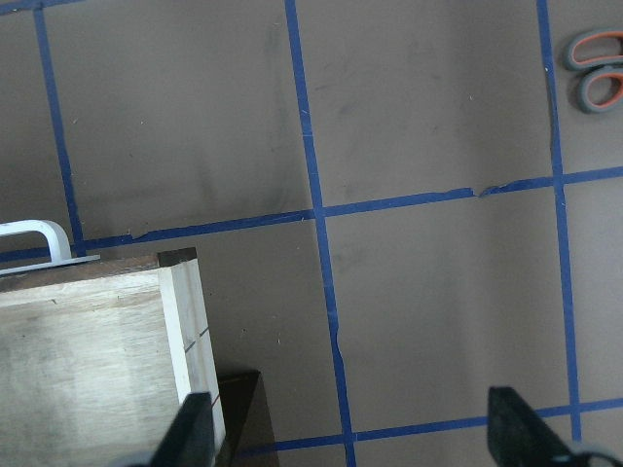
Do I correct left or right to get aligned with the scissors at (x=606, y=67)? Right.
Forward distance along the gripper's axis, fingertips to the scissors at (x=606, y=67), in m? 0.288 metres.
